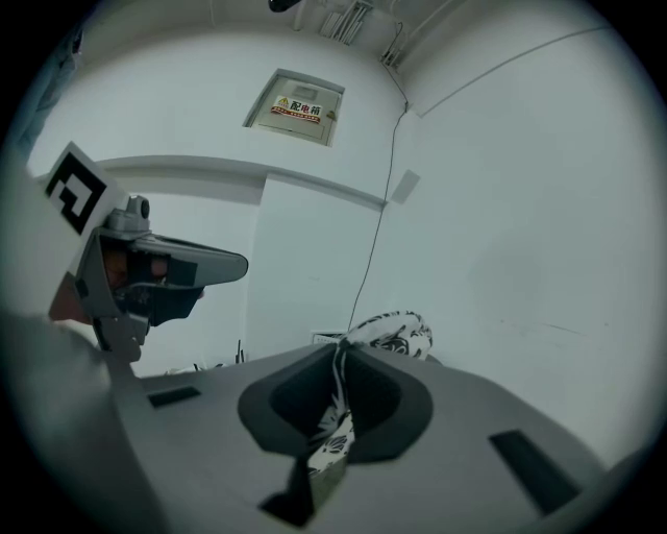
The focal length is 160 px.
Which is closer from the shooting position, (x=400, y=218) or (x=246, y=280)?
(x=246, y=280)

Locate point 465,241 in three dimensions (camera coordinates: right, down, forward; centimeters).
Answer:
(50.4, -9.5, 51.4)

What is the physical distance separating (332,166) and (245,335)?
3.160 ft

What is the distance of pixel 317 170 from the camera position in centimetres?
69.9

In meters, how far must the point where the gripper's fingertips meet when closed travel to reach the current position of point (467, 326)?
0.618

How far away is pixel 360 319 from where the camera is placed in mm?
926

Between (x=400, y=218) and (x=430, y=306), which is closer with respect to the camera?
(x=430, y=306)

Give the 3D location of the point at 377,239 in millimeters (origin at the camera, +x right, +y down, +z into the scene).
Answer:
(244, -156, 910)

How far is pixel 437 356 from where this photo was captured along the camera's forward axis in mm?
537

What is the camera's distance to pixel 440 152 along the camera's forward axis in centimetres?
62.9

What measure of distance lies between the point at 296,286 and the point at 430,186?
2.828 feet

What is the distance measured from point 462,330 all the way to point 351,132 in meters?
1.100

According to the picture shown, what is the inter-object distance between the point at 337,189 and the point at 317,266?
422mm

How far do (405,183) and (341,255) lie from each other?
0.546 meters

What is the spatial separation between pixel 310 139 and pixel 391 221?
656 millimetres

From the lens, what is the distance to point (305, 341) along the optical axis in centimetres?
81.8

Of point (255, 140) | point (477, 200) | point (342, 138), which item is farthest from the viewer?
point (342, 138)

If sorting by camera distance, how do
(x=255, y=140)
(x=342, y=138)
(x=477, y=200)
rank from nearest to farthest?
(x=477, y=200), (x=255, y=140), (x=342, y=138)

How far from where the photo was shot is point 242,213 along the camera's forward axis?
0.727m

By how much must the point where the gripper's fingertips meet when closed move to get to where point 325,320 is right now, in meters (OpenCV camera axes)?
(-0.054, 0.253, 0.742)

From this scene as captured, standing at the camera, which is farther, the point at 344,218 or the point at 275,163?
the point at 344,218

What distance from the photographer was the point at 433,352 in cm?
56.1

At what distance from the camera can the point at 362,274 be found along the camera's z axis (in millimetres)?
899

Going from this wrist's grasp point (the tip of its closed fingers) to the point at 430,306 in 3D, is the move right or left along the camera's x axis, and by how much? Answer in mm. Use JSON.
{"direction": "right", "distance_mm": 423}

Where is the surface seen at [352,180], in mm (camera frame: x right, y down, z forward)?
(84, -442, 764)

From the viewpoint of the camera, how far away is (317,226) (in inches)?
30.70

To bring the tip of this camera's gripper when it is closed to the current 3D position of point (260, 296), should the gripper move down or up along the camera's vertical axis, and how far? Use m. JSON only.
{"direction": "down", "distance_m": 0.097}
